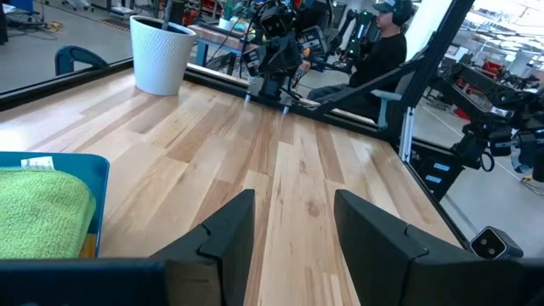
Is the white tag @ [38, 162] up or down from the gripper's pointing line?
down
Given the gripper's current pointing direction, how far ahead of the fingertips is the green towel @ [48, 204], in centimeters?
approximately 6.0 cm
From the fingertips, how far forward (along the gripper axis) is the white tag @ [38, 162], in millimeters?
approximately 117 mm
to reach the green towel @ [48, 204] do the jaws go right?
no
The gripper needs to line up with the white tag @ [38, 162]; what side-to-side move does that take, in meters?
0.210 m to the left
